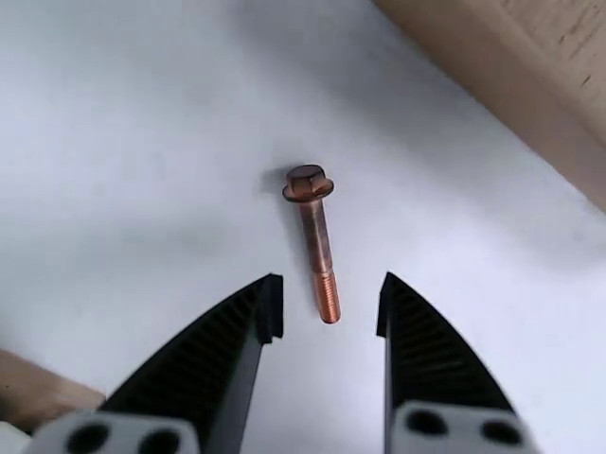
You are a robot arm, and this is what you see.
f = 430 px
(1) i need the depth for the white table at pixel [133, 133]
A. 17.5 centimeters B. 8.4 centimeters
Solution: A
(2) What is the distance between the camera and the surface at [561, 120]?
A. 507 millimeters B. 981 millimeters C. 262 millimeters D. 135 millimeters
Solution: D
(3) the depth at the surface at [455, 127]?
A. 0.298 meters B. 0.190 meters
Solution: B
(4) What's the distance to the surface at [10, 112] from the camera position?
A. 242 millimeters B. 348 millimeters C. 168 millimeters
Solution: C
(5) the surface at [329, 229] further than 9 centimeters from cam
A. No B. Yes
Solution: B
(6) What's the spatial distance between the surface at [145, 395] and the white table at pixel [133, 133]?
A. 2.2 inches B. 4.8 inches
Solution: B
